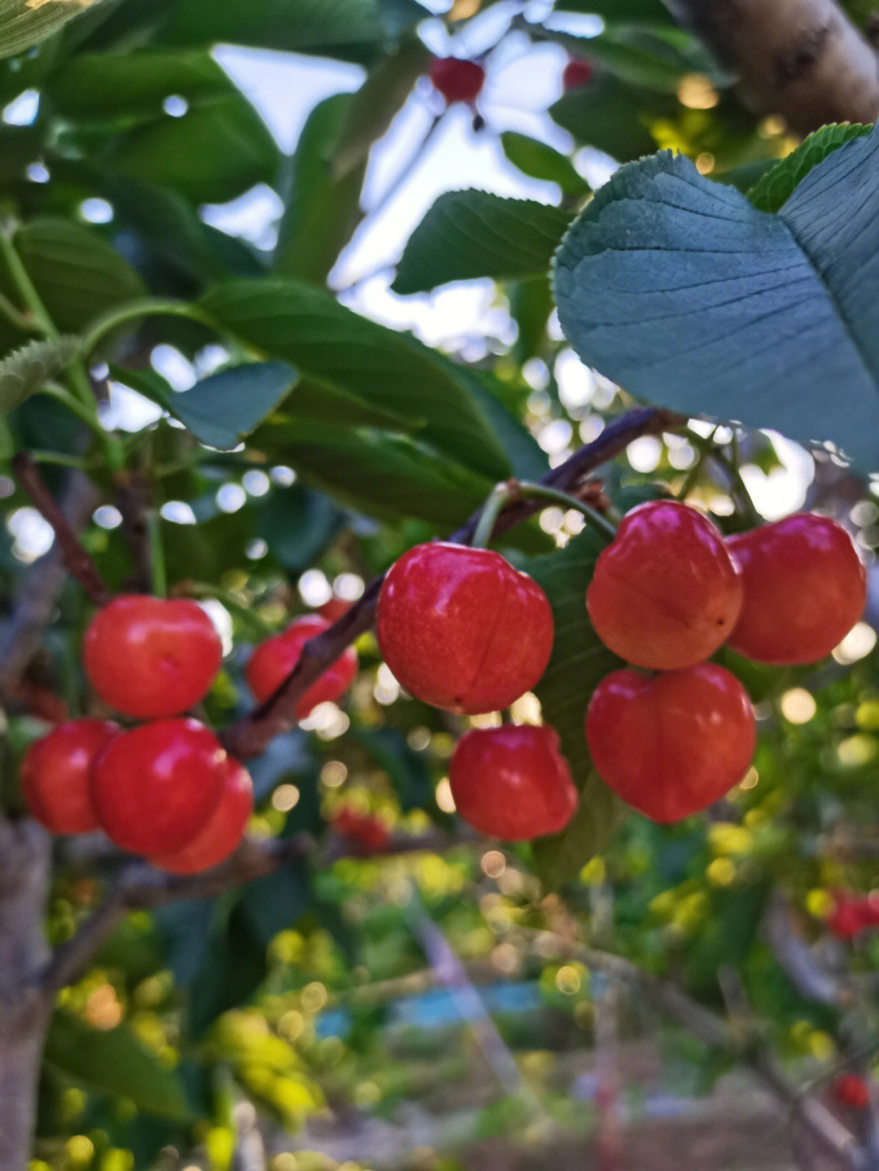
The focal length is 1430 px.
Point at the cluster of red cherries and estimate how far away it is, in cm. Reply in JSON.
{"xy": [647, 627], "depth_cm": 17.9}
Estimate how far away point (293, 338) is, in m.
0.234
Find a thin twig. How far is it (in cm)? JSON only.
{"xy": [364, 610], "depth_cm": 19.3}
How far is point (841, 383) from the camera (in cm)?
12.1
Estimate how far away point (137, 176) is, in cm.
30.8
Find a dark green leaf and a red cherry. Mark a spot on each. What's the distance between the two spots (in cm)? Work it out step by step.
Dark green leaf: at (571, 705), depth ≈ 21.4 cm
Red cherry: at (462, 628), depth ≈ 17.5 cm
Gap across the image ≈ 2.1 cm
Depth gap = 21.4 - 17.5 = 3.9 cm
Total distance = √(gap across the image² + depth gap²) = √(2.1² + 3.9²) = 4.4 cm
